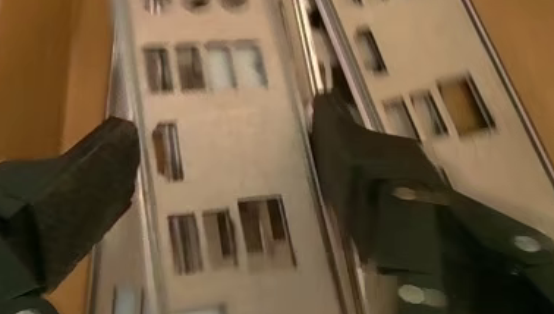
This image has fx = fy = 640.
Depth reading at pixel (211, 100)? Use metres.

~0.187 m

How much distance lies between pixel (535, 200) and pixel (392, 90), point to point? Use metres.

~0.049 m

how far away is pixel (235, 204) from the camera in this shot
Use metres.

~0.177 m

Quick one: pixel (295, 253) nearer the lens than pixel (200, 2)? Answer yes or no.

yes

